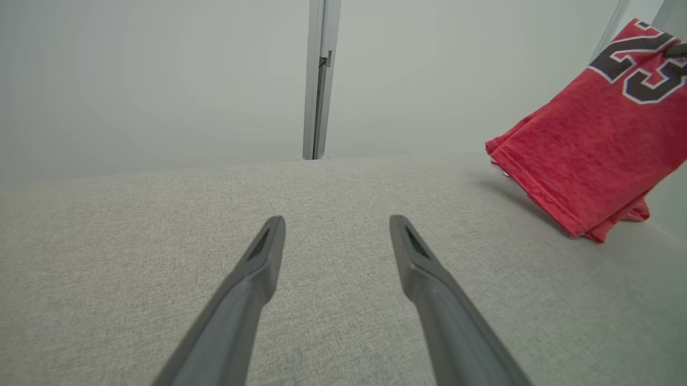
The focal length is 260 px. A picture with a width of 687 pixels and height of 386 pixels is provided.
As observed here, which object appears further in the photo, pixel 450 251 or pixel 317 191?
pixel 317 191

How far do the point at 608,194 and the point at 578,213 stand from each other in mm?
35

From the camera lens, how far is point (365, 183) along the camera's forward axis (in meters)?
0.354

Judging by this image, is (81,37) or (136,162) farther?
(136,162)

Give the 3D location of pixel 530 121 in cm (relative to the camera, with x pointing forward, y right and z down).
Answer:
(33.7, 24.3, -10.9)

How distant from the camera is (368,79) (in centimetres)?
67.5

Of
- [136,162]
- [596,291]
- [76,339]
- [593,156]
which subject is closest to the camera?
[76,339]

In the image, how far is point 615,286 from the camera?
0.249 metres

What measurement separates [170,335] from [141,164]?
1.871ft

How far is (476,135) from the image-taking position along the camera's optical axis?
0.908m

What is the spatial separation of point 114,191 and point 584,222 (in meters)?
0.534

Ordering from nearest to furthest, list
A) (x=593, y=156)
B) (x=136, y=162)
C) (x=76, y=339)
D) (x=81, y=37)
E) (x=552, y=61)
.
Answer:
(x=76, y=339) < (x=593, y=156) < (x=81, y=37) < (x=136, y=162) < (x=552, y=61)

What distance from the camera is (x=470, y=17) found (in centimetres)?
67.3

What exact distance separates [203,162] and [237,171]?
1.080 ft

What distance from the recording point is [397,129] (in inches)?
30.99

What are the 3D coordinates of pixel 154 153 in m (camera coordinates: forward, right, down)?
(0.576, -0.421, -0.115)

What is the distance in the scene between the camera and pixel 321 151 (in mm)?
743

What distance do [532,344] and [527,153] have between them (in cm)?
25.3

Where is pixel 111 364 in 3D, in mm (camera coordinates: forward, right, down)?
(138, -128, 88)

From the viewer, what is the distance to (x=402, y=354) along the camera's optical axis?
16.5 centimetres

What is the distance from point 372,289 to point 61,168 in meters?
0.696

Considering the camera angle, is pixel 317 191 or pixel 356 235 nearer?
pixel 356 235

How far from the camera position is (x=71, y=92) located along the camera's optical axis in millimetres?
461
